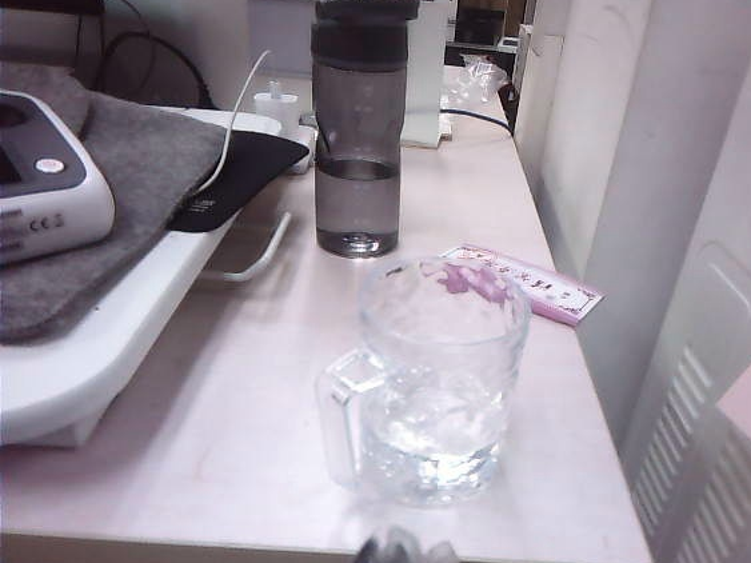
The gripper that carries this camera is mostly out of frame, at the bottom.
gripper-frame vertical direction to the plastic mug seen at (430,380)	down
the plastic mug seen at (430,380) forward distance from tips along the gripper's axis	14 centimetres
